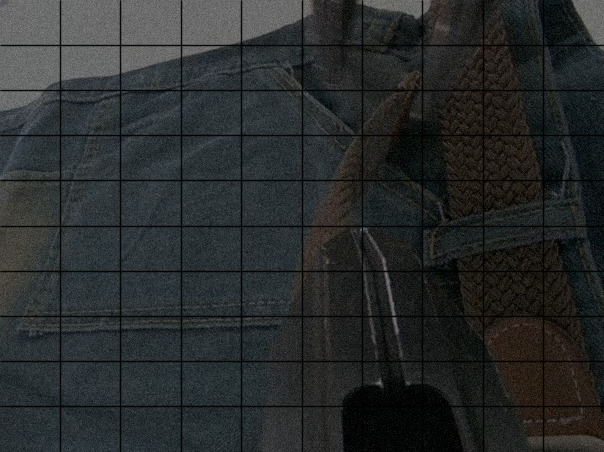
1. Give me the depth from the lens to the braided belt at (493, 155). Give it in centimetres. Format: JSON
{"result_cm": 15.6}
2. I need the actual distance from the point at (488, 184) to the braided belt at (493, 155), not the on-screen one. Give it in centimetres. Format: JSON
{"result_cm": 1.1}
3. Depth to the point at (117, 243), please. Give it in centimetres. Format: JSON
{"result_cm": 24.0}
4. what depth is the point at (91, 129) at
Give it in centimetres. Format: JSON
{"result_cm": 29.3}
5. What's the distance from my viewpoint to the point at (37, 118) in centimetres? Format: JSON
{"result_cm": 31.0}
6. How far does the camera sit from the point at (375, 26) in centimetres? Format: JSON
{"result_cm": 21.7}
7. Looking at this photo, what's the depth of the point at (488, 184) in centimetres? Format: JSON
{"result_cm": 15.3}
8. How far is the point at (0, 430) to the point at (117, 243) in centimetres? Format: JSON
{"result_cm": 9.0}
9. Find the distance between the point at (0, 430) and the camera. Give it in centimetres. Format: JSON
{"result_cm": 20.5}
